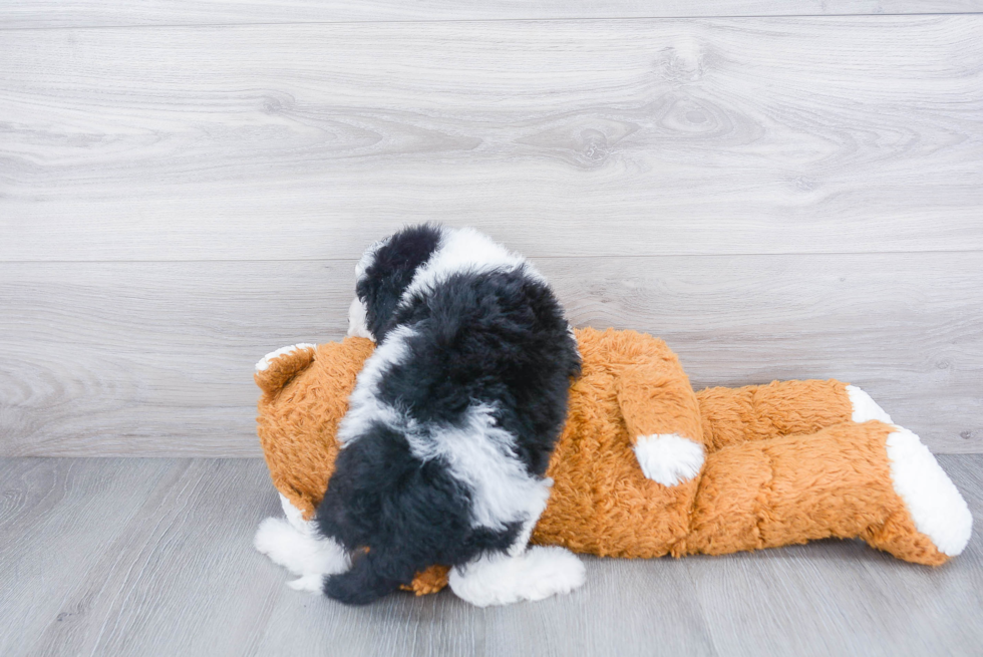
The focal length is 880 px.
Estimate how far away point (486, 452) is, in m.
0.674
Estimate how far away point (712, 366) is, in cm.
91.6
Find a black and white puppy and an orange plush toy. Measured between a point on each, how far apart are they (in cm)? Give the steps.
Black and white puppy: at (451, 423), depth: about 67.4 cm
Orange plush toy: at (657, 459), depth: about 71.4 cm
Offset across the image: about 16.9 cm
Depth offset = 71.4 - 67.4 = 4.0 cm
Total distance = sqrt(offset across the image^2 + depth offset^2) = sqrt(16.9^2 + 4.0^2) = 17.4 cm
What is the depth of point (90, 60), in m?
0.860
